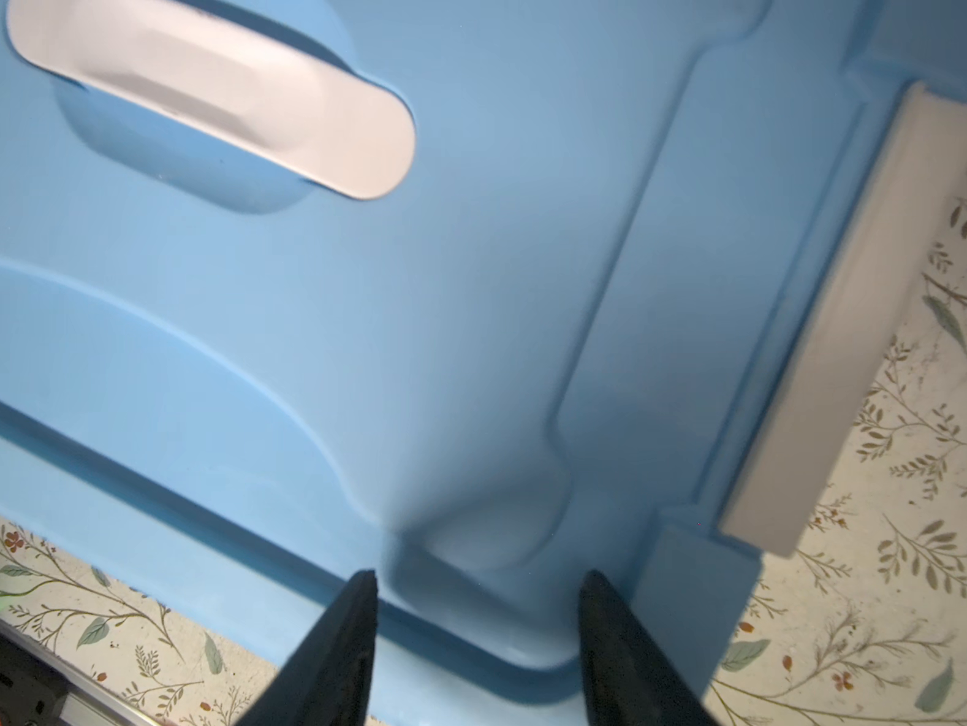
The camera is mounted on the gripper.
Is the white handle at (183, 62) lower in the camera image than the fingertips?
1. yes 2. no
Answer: 2
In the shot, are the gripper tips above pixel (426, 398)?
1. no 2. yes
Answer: 1
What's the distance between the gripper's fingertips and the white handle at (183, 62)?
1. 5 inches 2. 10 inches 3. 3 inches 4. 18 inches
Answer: 1
